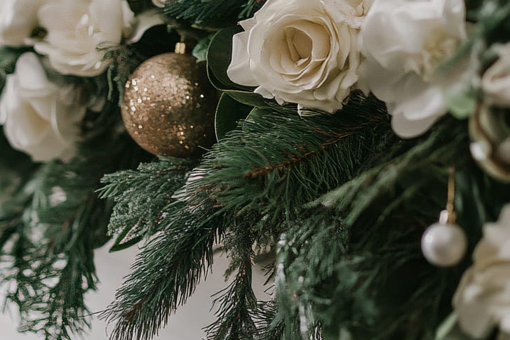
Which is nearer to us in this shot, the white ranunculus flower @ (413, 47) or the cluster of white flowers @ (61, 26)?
the white ranunculus flower
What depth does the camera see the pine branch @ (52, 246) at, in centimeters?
100.9 centimeters
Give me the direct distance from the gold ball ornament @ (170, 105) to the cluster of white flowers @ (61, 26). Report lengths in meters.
0.126 meters
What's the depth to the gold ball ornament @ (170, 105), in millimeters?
902 millimeters
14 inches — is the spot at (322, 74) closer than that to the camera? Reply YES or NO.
NO
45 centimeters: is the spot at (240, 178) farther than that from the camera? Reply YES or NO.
YES
